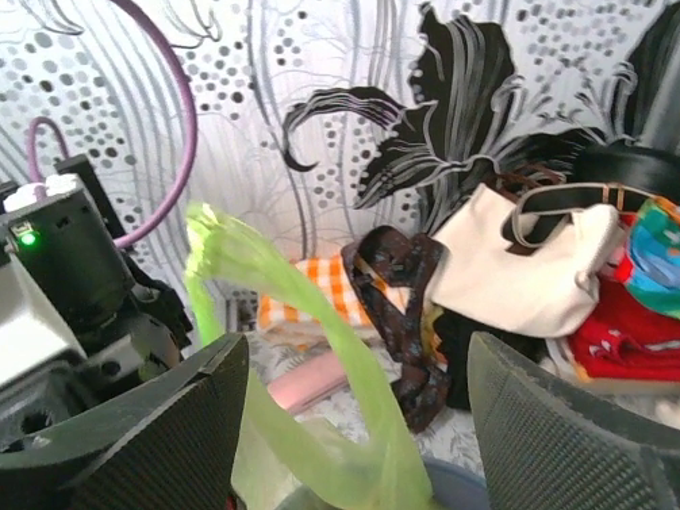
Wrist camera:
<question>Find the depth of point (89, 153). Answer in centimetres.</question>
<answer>74.3</answer>
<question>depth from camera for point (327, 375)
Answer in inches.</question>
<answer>32.8</answer>
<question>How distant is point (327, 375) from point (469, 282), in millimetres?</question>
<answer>267</answer>
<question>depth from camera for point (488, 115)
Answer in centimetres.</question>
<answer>79.9</answer>
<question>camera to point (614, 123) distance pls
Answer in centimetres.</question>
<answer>84.1</answer>
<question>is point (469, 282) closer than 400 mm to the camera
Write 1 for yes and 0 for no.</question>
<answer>0</answer>
